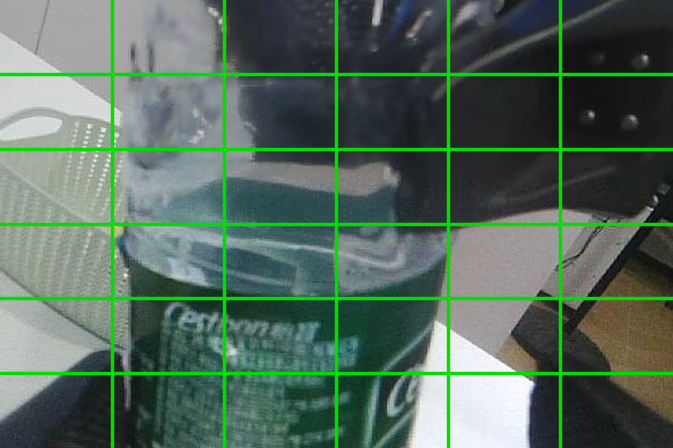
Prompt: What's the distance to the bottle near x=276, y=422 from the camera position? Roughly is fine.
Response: 10 centimeters

